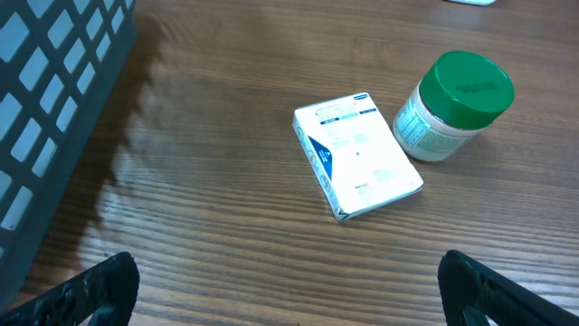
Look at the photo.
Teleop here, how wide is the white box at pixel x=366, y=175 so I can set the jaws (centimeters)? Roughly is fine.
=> 8cm
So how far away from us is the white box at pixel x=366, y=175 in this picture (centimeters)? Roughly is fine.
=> 25cm
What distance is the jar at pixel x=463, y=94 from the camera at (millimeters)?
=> 221mm
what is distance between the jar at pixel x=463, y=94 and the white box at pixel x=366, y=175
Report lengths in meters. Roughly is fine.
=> 0.10m
